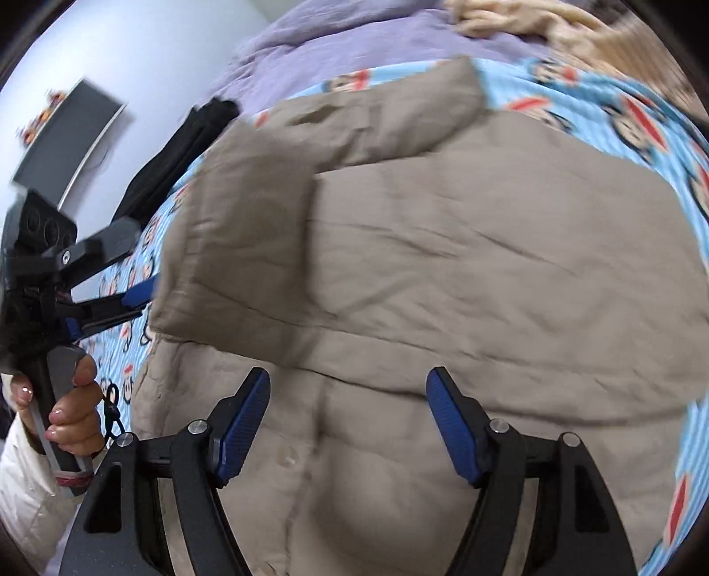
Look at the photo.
I'm checking: the spot at pixel (396, 364) further than 6 cm from the camera?
a: No b: Yes
-> b
Give the depth of the spot at pixel (250, 465) relative to the camera.
a: 32.4 cm b: 15.5 cm
-> b
Is the spot at pixel (574, 247) more distant from the camera than 30 cm?
a: No b: Yes
-> a
